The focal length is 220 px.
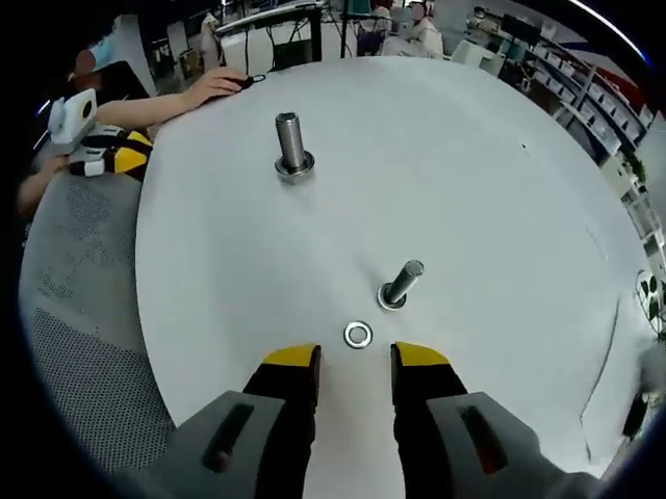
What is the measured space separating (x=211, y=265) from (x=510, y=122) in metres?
0.58

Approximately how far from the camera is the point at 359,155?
0.22 meters

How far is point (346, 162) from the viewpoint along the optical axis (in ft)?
0.71

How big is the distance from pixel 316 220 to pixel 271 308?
0.08 metres

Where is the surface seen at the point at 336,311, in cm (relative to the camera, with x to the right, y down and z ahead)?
(-0.6, 4.3, 14.8)

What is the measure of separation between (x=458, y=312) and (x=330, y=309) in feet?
0.32

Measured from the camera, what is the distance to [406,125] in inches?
10.11

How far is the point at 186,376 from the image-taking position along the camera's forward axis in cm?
11.7

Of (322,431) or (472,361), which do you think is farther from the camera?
(472,361)

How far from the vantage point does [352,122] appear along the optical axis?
0.836 ft

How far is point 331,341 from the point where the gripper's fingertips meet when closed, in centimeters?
2.4

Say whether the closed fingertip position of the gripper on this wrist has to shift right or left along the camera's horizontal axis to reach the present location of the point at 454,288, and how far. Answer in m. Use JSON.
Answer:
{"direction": "right", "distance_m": 0.074}

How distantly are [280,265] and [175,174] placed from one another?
0.711 ft

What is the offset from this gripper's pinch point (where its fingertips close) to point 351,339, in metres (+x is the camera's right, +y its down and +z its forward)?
(-0.007, 0.006, 0.011)

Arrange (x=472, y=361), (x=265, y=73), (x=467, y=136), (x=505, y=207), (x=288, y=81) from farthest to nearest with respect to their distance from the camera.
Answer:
(x=265, y=73), (x=288, y=81), (x=467, y=136), (x=505, y=207), (x=472, y=361)

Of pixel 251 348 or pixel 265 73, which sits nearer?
pixel 251 348

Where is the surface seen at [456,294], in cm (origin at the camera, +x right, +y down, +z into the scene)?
(8.7, 3.6, 15.4)

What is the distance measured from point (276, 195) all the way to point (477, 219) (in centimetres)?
19.4

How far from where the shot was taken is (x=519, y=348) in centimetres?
12.9

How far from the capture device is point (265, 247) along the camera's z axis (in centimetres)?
16.9

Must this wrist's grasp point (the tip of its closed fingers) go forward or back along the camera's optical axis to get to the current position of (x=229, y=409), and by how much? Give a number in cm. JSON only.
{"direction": "back", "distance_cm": 7.6}

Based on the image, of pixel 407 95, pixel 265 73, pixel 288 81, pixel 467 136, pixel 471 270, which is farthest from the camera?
pixel 265 73

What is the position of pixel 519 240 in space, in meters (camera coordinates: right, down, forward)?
(0.184, -0.009, 0.178)

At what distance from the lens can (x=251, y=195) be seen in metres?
0.19

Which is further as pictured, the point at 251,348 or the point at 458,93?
the point at 458,93

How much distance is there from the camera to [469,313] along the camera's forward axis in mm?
147

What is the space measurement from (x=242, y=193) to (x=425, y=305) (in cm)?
19.1
